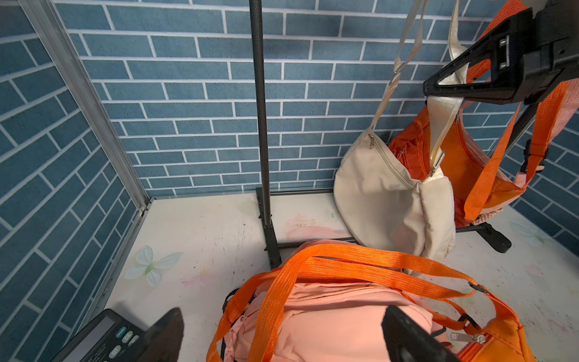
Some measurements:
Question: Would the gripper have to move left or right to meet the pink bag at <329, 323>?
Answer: Right

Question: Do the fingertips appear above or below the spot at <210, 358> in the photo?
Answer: Above

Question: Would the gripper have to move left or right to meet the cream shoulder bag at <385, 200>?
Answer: Right

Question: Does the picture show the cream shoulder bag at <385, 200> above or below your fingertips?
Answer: Above

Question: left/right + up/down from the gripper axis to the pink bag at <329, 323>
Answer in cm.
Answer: Right: 5.7cm, down: 15.8cm

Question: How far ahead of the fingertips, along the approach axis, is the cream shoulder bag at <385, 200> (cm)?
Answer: 34.0cm

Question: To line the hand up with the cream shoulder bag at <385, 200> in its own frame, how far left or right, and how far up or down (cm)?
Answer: Right: 23.2cm, down: 13.2cm

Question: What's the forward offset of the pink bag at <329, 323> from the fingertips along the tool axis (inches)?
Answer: 3.7in

